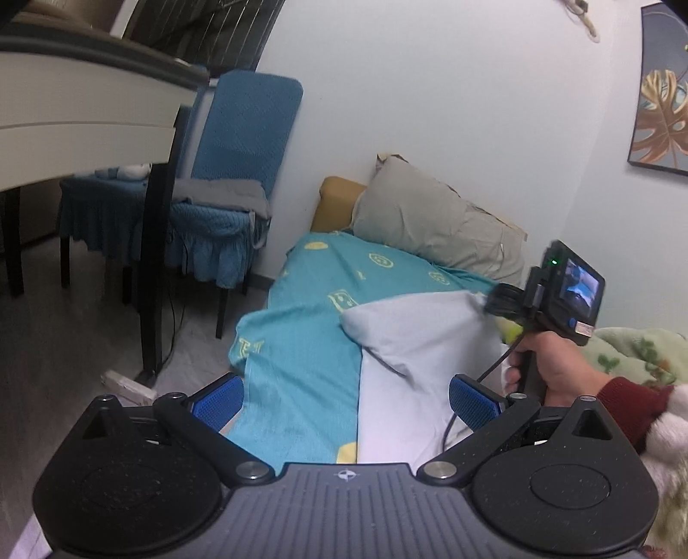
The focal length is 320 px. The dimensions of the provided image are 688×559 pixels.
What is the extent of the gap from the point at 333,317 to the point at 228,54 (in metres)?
1.31

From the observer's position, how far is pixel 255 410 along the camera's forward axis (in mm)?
303

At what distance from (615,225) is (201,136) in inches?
67.37

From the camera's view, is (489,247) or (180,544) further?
(489,247)

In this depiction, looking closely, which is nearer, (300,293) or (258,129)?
(300,293)

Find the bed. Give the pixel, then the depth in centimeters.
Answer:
(301,327), 46.8 centimeters

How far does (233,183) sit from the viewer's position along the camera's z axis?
1.09 metres

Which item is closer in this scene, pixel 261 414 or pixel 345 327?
pixel 261 414

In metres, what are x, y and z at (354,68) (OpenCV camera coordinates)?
(0.029, -0.900, 1.015)

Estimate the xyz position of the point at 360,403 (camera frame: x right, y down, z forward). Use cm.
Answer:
(1.5, 11.7, 34.6)

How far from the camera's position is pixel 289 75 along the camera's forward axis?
103.3cm

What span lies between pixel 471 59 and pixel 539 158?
517 mm

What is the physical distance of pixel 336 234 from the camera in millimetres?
1048

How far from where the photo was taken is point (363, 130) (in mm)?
1117

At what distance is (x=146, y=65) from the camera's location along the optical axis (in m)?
0.31

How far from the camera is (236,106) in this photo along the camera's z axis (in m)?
1.02

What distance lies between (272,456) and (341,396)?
0.381ft

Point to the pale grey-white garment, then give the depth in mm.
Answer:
[413, 344], 448 mm

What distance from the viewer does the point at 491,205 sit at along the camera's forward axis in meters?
1.21
